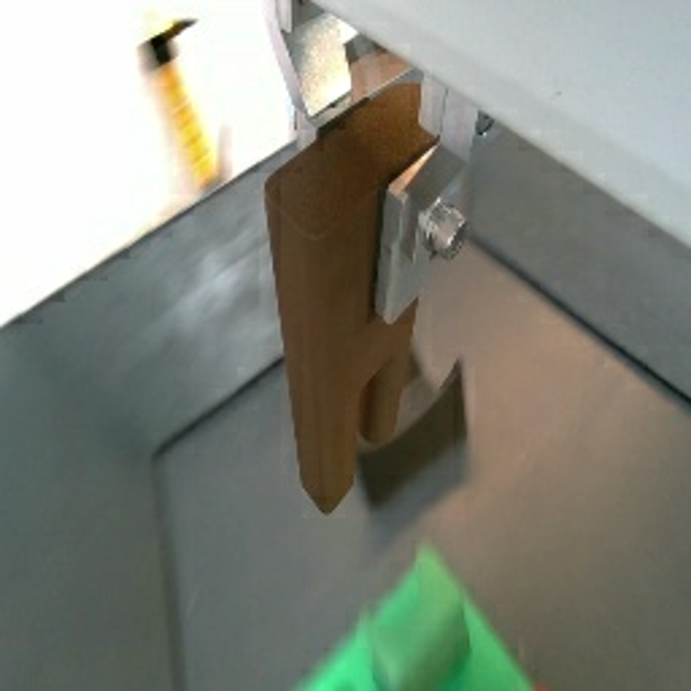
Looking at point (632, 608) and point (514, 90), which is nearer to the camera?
point (514, 90)

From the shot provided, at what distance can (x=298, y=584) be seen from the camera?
1.312 ft

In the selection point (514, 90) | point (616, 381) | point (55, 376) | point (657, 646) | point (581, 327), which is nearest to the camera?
point (514, 90)

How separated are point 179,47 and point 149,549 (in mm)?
466

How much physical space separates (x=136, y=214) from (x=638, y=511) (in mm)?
683

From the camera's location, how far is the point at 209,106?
64.9 cm

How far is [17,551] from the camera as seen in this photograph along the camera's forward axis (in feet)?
1.23

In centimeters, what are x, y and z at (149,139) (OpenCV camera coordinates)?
(-27.5, -23.0, 61.4)

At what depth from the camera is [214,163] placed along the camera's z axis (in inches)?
25.85

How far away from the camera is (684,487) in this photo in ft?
1.15

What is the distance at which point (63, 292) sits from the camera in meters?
0.57

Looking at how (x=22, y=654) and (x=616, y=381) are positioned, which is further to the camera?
(x=616, y=381)

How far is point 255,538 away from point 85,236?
1.461ft

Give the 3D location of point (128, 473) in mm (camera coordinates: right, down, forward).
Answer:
(-250, 112, 502)

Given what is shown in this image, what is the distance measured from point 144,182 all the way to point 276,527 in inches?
17.38

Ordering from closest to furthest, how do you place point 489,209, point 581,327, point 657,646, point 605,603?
1. point 657,646
2. point 605,603
3. point 581,327
4. point 489,209

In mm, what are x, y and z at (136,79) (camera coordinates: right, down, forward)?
(-280, -281, 584)

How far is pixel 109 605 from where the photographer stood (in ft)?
1.26

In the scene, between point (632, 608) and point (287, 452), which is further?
point (287, 452)

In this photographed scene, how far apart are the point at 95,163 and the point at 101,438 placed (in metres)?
0.30

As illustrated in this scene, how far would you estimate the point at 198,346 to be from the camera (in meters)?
0.57

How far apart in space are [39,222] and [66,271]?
0.201 ft

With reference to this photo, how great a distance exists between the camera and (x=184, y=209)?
0.61 metres
